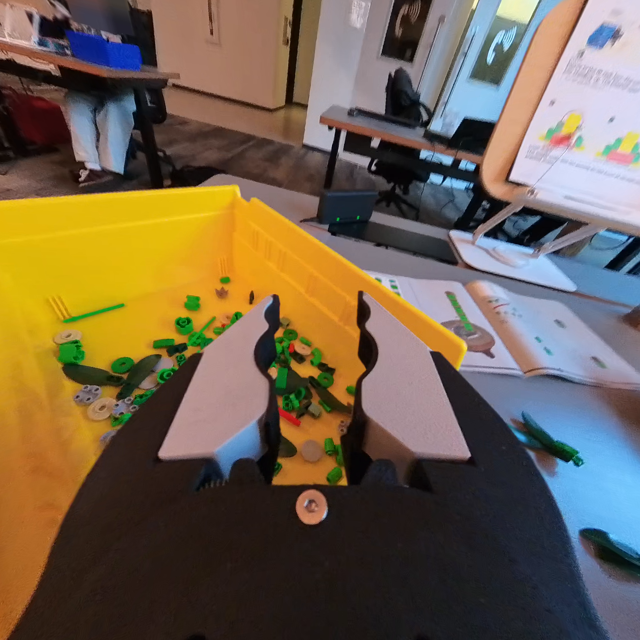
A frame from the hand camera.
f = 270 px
**Question:** distance from camera to the surface at (591, 4)? [metres] Just the number.
**Answer:** 0.33

**Question:** Say which is more distant from the camera: the surface at (26, 287) or the surface at (258, 3).
**Answer:** surface at (258, 3)

**Question:** Find the depth of the surface at (417, 36). [metres] Just the number.
**Answer:** 3.16

**Question:** How far does the camera sit from the surface at (200, 35)? [metres] Just the number.
**Answer:** 4.99

**Question:** Verify: the surface at (214, 261) has smaller depth from the camera than the surface at (360, 143). Return a boolean.
**Answer:** True

